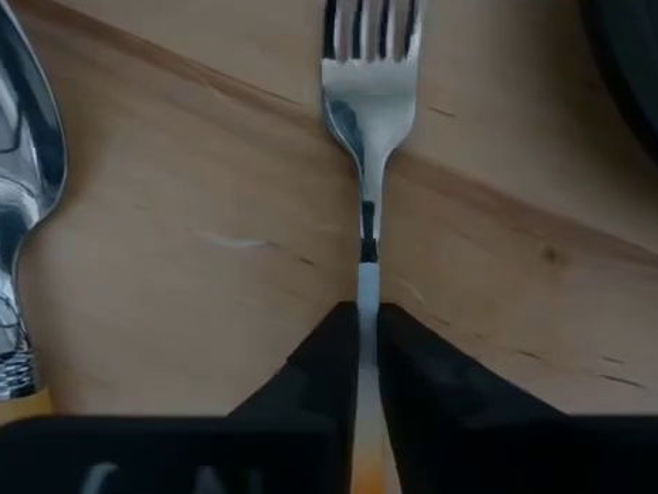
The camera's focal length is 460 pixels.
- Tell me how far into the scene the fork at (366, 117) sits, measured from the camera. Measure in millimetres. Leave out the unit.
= 94
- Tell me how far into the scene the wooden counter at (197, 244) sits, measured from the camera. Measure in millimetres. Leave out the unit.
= 100
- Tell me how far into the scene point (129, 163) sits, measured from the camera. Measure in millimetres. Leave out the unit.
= 98
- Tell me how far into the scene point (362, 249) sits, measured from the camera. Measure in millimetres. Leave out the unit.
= 99
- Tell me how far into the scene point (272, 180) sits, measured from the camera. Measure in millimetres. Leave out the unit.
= 98
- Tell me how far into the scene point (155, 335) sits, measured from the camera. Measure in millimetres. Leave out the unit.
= 103
